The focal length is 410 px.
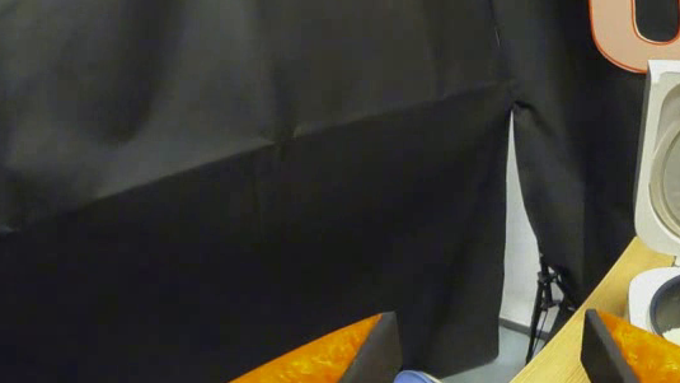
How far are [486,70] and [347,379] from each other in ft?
2.931

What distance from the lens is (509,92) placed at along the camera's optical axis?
3.015 feet

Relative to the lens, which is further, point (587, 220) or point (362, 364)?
point (587, 220)

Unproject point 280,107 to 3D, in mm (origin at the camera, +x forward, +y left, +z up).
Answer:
(558, 88, 128)

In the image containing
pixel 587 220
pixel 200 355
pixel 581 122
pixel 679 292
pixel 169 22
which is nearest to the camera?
pixel 679 292

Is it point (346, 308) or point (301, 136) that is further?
point (346, 308)

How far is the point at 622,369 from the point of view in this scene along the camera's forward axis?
85mm

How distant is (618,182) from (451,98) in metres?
0.473

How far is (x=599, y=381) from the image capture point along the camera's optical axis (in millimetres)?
103

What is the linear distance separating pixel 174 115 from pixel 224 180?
4.48 inches

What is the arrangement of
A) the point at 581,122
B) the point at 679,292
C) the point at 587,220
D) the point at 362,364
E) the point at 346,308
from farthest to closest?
the point at 587,220, the point at 581,122, the point at 346,308, the point at 679,292, the point at 362,364

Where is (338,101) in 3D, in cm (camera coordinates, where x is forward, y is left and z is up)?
(61.7, 0.6, 15.6)

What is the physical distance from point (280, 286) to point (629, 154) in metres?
0.787

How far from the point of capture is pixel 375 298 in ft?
2.640

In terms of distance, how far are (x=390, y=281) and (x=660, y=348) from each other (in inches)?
29.60

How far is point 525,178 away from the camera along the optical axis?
3.269ft

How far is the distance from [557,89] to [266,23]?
2.324 feet

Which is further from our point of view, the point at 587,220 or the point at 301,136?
the point at 587,220

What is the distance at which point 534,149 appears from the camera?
945 mm

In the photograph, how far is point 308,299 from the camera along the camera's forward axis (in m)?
0.682

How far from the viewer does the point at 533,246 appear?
3.574 feet

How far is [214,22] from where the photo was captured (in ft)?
1.588

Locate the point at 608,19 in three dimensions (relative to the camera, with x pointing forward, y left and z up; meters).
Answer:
(0.646, -0.541, 0.419)
